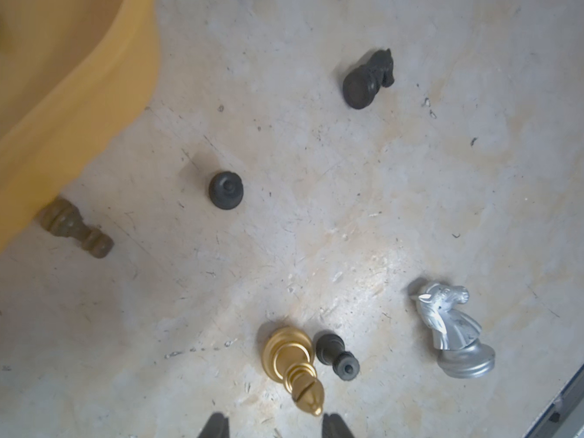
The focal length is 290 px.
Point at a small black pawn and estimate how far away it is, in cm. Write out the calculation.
Location: (224, 186)
Edges: (209, 190), (243, 190)
Apparent size = 243 − 209 = 34 px
Real size ≈ 1.6 cm
Distance = focal length × real size ÷ apparent size = 290 × 1.6 ÷ 34 = 13.6 cm
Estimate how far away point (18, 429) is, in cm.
14.5
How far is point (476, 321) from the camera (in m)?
0.184
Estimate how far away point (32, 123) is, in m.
0.077
